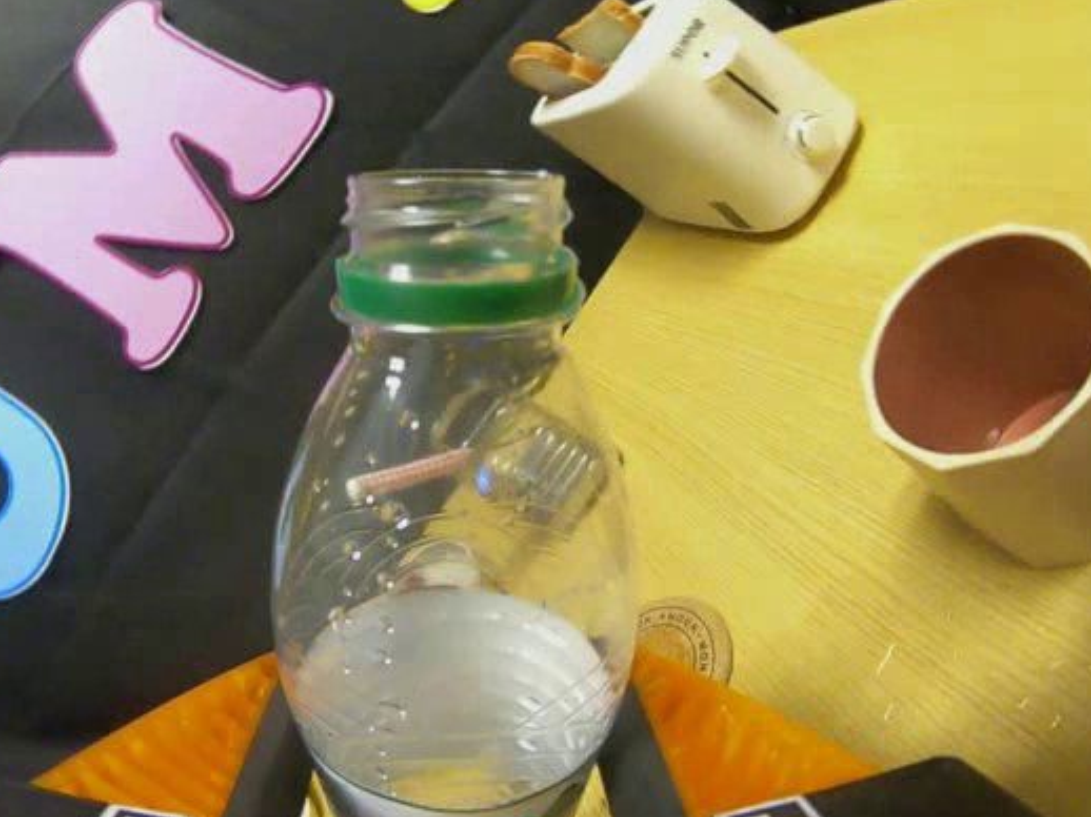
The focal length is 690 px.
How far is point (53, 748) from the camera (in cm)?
64.4
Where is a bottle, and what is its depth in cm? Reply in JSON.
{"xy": [453, 533], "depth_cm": 9.0}
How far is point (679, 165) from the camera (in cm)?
40.4
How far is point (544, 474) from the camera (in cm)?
9.2
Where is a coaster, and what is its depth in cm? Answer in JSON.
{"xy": [683, 634], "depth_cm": 30.3}
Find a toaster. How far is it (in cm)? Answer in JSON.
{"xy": [700, 108], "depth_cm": 35.7}
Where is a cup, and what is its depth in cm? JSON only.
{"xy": [1026, 396], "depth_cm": 18.4}
